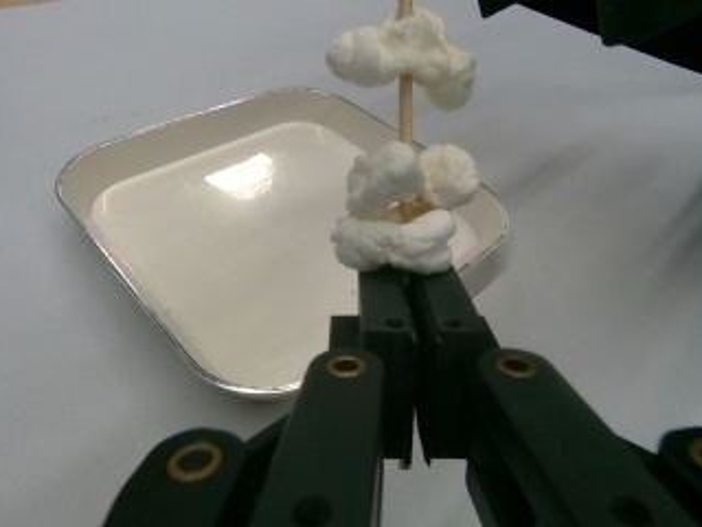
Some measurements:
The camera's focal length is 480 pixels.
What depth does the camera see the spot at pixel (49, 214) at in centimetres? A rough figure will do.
20 centimetres
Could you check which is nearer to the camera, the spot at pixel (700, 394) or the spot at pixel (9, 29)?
the spot at pixel (700, 394)
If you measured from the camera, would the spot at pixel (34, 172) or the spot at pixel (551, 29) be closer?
the spot at pixel (34, 172)
